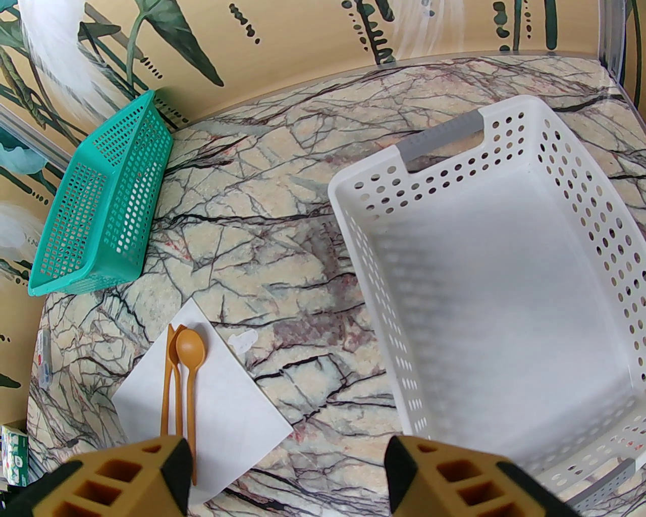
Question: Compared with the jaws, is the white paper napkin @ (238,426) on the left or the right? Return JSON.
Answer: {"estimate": "left"}

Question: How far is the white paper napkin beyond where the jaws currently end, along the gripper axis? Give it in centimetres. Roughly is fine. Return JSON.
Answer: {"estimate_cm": 14}

